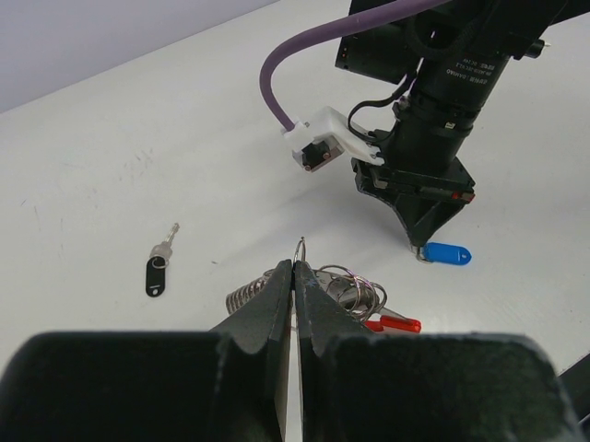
Given point x=164, y=384 and point x=251, y=253, return the one closer to the camera. Reply in plain English.
=> Between point x=164, y=384 and point x=251, y=253, the lens is nearest to point x=164, y=384.
I'd like to know how much farther point x=449, y=179 is than point x=400, y=54 from where the camera is. [inches] Reply in plain English.
=> The difference in camera distance, point x=449, y=179 minus point x=400, y=54, is 2.1 inches.
For this image, determine the depth of point x=418, y=134. [inches] Reply in plain English.
=> Point x=418, y=134 sits 11.3 inches from the camera.
What's the depth of point x=552, y=218 in this frame, in inches? Reply in plain English.
=> The scene depth at point x=552, y=218 is 15.5 inches.
distance camera point x=403, y=117
[inches] Reply in plain English.
=> From the lens, point x=403, y=117 is about 11.4 inches away.
Estimate the true distance between point x=251, y=253 and point x=552, y=218. [inches] Reply in plain English.
=> Straight-line distance, point x=251, y=253 to point x=552, y=218: 13.2 inches.
